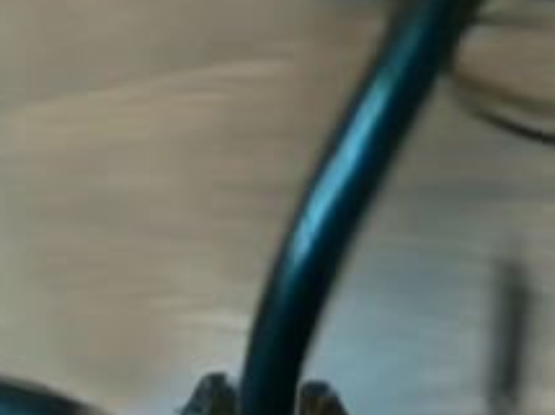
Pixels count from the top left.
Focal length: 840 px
(1) If you measured from the camera, would pixel x=21, y=405 or pixel x=24, y=83 be closer?
1. pixel x=24, y=83 2. pixel x=21, y=405
Solution: 2
(2) Where along the depth axis is pixel x=362, y=323, counting from the camera?
1. 248 mm 2. 447 mm
Solution: 2
(3) need distance pixel x=24, y=83 to pixel x=362, y=323
1. 206 mm 2. 96 mm 3. 443 mm
Solution: 3
(4) distance camera pixel x=55, y=202
1. 785 mm 2. 554 mm
Solution: 1
(5) Looking at this photo, what's the depth of pixel x=373, y=251?
1. 91 mm 2. 902 mm 3. 420 mm 4. 195 mm
Solution: 3
(6) What is the distance between the camera and pixel x=205, y=305?
1. 1038 mm 2. 341 mm 3. 195 mm 4. 595 mm
Solution: 4
(7) Estimate the real-world distance between pixel x=205, y=305 and pixel x=220, y=256.
1. 27 mm 2. 56 mm 3. 39 mm
Solution: 2
